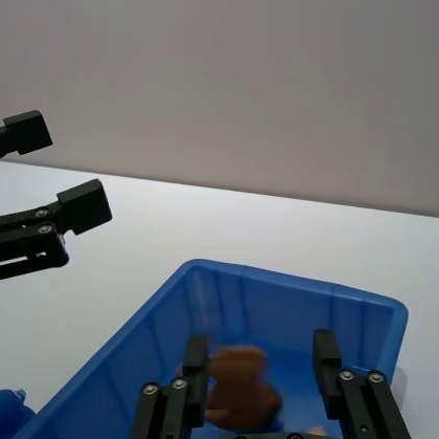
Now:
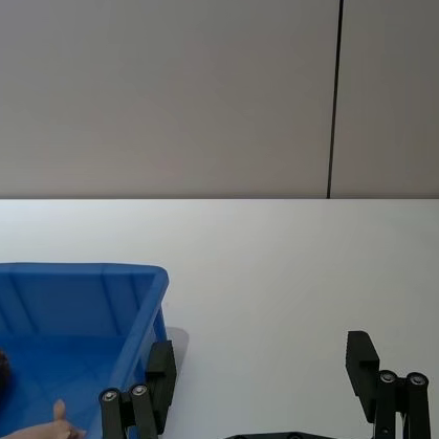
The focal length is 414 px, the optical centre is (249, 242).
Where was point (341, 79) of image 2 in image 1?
out of view
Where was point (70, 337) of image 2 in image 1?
[280, 348]
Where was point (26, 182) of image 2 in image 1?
[234, 174]
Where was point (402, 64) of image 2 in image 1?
out of view
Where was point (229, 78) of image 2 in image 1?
out of view
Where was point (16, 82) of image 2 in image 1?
[245, 78]
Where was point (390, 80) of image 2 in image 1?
out of view
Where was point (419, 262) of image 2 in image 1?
out of view
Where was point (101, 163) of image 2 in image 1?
[309, 164]
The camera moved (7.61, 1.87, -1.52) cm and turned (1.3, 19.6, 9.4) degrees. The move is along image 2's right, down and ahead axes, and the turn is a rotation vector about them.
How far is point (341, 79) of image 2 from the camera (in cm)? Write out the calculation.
In image 1: out of view, so can't triangulate
Depth by eye ≈ 47.4 cm
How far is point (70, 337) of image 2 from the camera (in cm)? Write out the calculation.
In image 1: (280, 348)
Lens distortion: small
With the camera's turn undone = (280, 348) rotated by (-1.3, -19.6, -9.4) degrees = (155, 366)
Parallax in x = 155 - 70 = 85 px
Pixels from centre = 155 - 249 = -94 px
Depth = (focal length × move right - pixels from centre × move ahead) / parallax = (414 × 7.61 - (-94) × (-1.52)) / 85 = (3150.54 - 142.88) / 85 = 3007.66 / 85 = 35.4 cm
